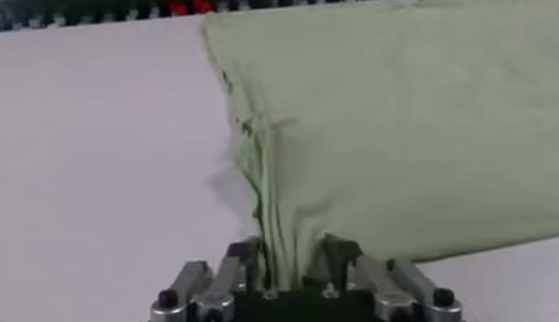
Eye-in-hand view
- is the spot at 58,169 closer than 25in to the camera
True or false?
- true
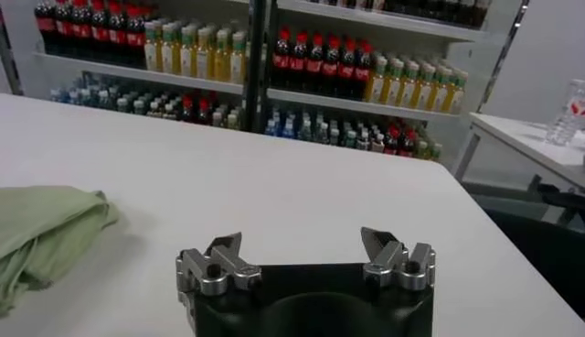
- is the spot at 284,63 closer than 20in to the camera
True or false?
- false
